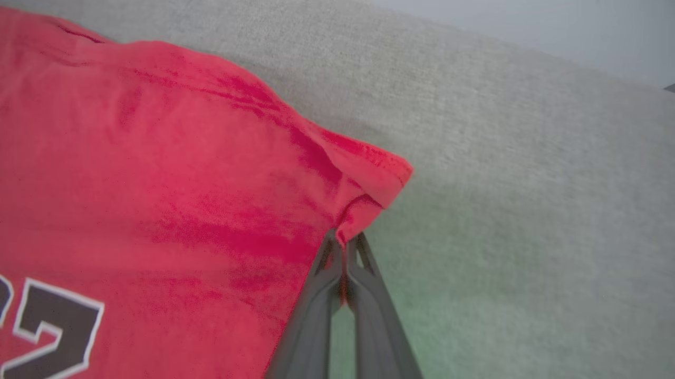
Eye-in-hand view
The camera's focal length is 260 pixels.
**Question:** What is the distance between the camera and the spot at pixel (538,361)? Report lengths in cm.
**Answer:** It's about 14.5 centimeters away.

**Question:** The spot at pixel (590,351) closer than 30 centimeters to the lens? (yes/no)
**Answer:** yes

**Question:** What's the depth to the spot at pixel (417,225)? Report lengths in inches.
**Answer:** That's 6.2 inches.

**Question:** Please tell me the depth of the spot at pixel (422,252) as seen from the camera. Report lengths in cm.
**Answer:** Depth: 15.4 centimeters.

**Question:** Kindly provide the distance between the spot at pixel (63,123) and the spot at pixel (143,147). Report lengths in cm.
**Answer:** They're about 5.6 centimeters apart.

